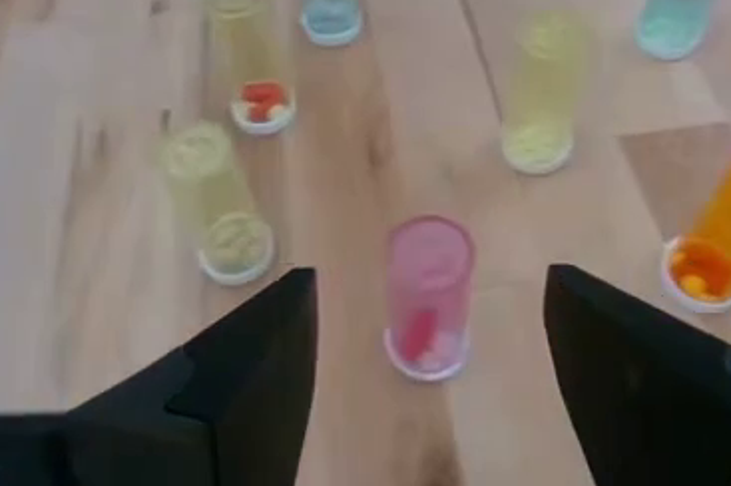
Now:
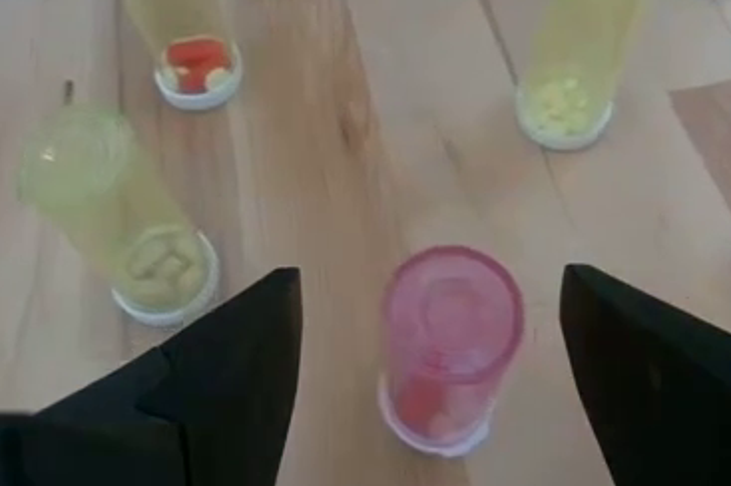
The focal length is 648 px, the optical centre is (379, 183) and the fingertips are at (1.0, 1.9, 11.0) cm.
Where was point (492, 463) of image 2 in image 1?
[468, 388]
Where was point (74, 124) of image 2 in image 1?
[195, 129]
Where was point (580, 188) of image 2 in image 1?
[544, 202]
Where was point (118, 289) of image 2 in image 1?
[204, 255]
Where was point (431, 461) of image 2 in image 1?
[419, 383]
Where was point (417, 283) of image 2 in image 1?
[409, 240]
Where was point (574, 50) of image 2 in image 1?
[539, 103]
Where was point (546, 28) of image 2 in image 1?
[519, 85]
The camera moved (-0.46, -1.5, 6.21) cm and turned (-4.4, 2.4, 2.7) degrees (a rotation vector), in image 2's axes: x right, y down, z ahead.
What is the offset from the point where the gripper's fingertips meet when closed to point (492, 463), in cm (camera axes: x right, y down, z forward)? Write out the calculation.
In image 1: (468, 388)
Lens distortion: small
Without the rotation = (468, 388) rotated by (4.4, -2.4, -2.7) degrees = (447, 330)
Shift in y = 330 - 463 = -133 px
Pixels from centre = 330 - 183 = 147 px
Depth = (focal length * move down - pixels from centre * move ahead) / shift = (648 * (-1.5) - 147 * 6.21) / (-133) = (-972 - 912.87) / (-133) = -1884.87 / (-133) = 14.2 cm
Right of the camera = (x - centre x) * depth / focal length = (492 - 379) * 14.2 / 648 = 2.5 cm
Down from the camera = (y - centre y) * depth / focal length = (463 - 183) * 14.2 / 648 = 6.1 cm
Offset = (right, down, depth) - fingertips = (2.5, 6.1, 14.2) - (1.0, 1.9, 11.0) = (1.5, 4.2, 3.2) cm
Between the fingers? no
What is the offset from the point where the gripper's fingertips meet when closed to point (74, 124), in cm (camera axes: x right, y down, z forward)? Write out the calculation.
In image 1: (195, 129)
Lens distortion: small
Without the rotation = (195, 129) rotated by (4.4, -2.4, -2.7) degrees = (160, 87)
Shift in x = 160 - 74 = 86 px
Pixels from centre = 160 - 379 = -219 px
Depth = (focal length * move right - pixels from centre * move ahead) / shift = (648 * (-0.46) - (-219) * 6.21) / 86 = (-298.08 - (-1359.99)) / 86 = 1061.91 / 86 = 12.3 cm
Right of the camera = (x - centre x) * depth / focal length = (74 - 379) * 12.3 / 648 = -5.8 cm
Down from the camera = (y - centre y) * depth / focal length = (124 - 183) * 12.3 / 648 = -1.1 cm
Offset = (right, down, depth) - fingertips = (-5.8, -1.1, 12.3) - (1.0, 1.9, 11.0) = (-6.8, -3.0, 1.3) cm
Between the fingers? no
